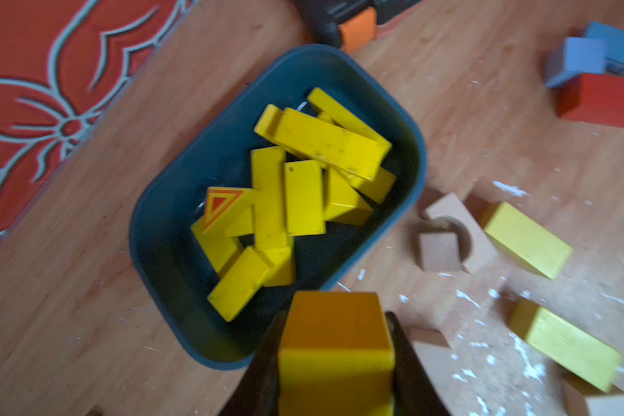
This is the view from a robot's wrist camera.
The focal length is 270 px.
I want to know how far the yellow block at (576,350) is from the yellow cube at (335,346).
about 9.2 inches
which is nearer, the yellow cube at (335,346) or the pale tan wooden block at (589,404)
the yellow cube
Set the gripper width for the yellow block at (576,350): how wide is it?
about 1.1 inches
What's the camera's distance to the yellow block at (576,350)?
about 7.7 inches
